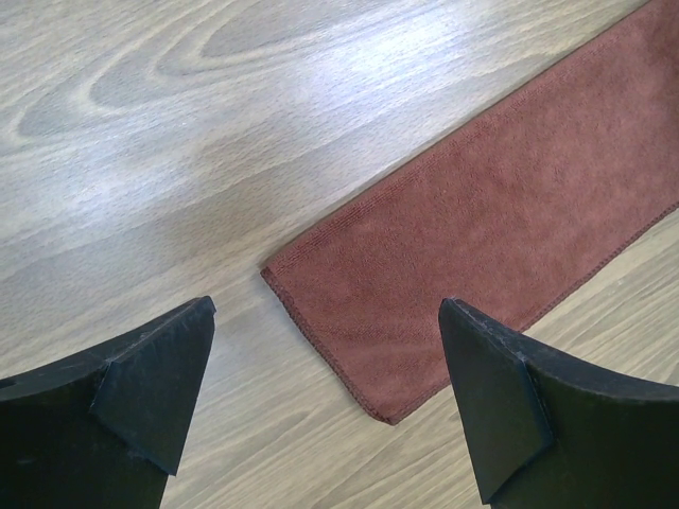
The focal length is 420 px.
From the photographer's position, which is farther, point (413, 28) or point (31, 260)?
point (413, 28)

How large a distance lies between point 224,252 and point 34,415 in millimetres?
170

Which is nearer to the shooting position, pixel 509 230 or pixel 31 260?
pixel 31 260

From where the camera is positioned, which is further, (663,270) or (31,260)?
(663,270)

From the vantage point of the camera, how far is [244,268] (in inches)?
9.27

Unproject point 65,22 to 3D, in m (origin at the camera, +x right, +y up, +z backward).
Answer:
(-0.127, 0.109, -0.188)

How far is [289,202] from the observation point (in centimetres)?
23.5

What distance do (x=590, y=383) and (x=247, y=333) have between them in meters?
0.20

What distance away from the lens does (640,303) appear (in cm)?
33.7

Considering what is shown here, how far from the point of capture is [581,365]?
86 mm

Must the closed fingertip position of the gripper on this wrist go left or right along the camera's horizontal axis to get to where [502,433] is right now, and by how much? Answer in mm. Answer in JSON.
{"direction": "right", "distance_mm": 43}

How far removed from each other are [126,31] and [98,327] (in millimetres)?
149

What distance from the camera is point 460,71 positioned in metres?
0.25

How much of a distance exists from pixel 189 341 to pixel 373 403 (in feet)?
0.59

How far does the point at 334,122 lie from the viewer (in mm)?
233

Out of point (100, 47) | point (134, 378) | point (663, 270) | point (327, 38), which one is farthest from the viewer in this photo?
point (663, 270)

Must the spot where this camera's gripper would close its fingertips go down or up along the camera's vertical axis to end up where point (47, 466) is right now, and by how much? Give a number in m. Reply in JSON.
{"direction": "down", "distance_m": 0.018}

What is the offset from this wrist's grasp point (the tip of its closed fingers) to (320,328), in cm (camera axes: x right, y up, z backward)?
(-0.7, -2.5, -10.4)

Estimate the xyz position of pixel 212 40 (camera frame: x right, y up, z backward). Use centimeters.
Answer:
(-6.5, 11.0, -20.7)

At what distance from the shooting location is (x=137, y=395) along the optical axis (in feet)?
0.31

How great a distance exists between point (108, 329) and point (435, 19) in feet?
0.83

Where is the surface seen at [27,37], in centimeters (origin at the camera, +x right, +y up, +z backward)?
(-14.2, 10.0, -18.5)

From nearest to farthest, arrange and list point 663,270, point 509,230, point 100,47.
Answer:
1. point 100,47
2. point 509,230
3. point 663,270

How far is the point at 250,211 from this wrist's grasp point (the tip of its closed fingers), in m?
0.10

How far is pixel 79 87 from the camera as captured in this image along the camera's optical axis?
195mm

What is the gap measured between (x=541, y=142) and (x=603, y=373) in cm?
23.1

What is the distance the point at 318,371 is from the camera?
26.3 centimetres
